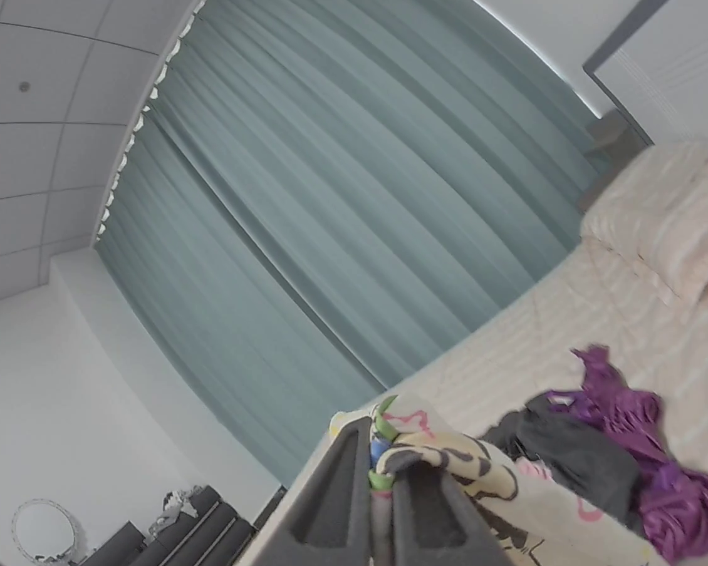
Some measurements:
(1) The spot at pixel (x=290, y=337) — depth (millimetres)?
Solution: Its depth is about 2051 mm.
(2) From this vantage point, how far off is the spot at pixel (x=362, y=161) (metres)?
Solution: 1.531 m or so.
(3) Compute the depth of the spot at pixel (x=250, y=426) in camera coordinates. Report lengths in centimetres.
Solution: Depth: 251.0 cm.
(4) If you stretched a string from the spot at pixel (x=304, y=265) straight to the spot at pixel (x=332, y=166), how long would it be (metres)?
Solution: The distance is about 0.572 m.
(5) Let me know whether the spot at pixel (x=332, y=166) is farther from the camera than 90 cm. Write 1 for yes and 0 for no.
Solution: 1
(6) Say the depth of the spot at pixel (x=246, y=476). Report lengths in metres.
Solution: Roughly 2.492 m from the viewpoint.
